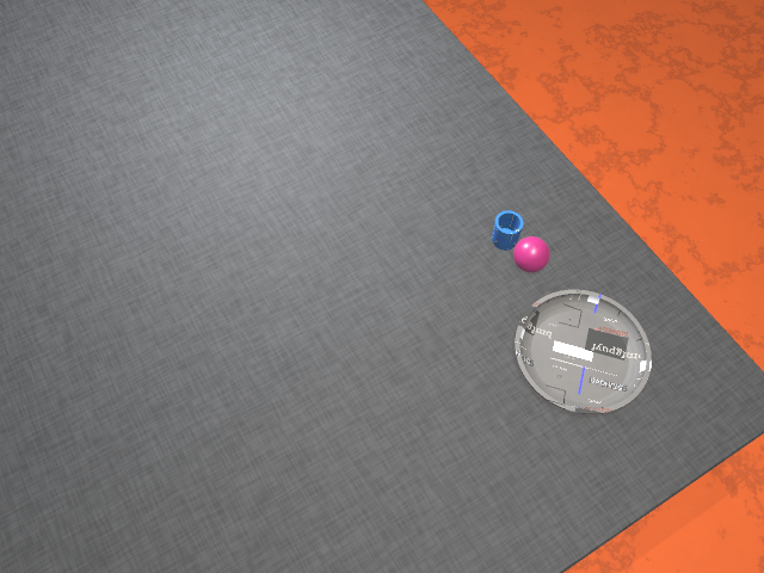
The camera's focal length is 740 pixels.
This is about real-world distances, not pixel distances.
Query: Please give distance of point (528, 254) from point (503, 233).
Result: 4 cm
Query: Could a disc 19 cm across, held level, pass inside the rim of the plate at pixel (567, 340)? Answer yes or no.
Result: no
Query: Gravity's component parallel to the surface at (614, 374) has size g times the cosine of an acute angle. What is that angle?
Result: 90°
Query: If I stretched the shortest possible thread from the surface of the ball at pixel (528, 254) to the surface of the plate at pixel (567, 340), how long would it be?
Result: 3 cm
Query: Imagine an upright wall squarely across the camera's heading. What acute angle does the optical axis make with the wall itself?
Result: 29°
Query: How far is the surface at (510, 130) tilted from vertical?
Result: 90°
